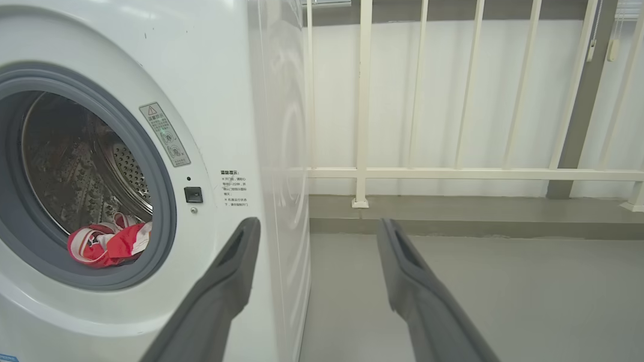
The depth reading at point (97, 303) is forty-seven centimetres.
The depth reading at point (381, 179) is one hundred fifty centimetres.
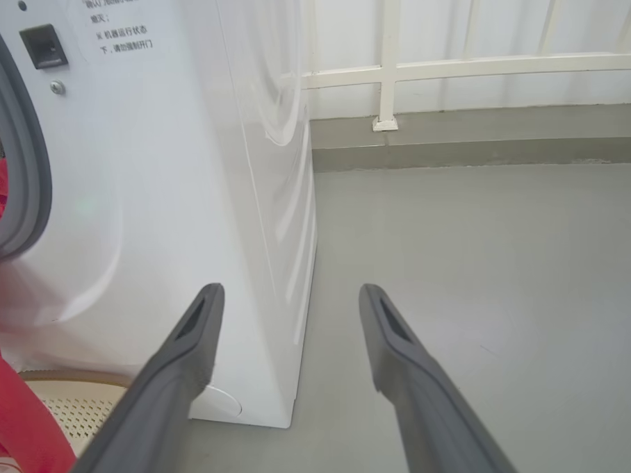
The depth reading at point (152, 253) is twenty-six centimetres.
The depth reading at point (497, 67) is one hundred eight centimetres.
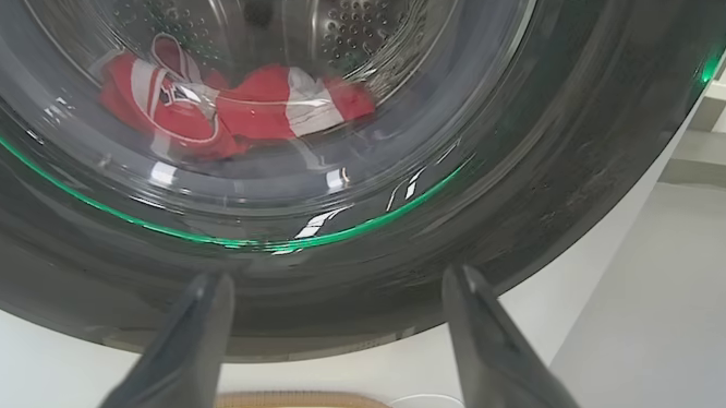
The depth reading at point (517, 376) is seven centimetres.
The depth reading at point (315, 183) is thirty-seven centimetres.
